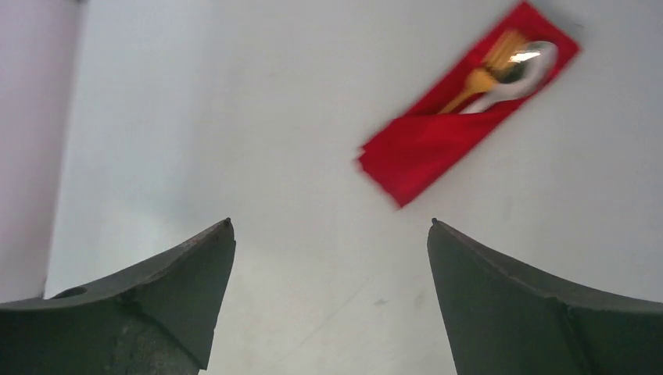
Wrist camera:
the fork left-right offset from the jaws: Right: 6 inches
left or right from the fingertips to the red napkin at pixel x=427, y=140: Right
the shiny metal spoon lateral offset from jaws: Right: 8 inches
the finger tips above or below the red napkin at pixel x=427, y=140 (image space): Below
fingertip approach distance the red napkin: 7 inches
